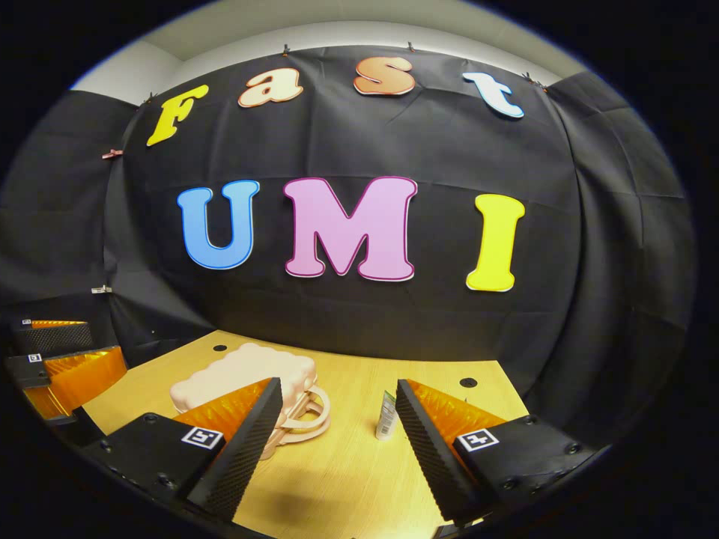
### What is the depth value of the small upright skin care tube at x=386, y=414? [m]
0.366 m

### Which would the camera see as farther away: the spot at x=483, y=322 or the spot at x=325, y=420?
The spot at x=483, y=322

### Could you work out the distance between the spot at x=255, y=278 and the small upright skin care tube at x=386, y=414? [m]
0.562 m

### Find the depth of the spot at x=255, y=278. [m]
0.690 m

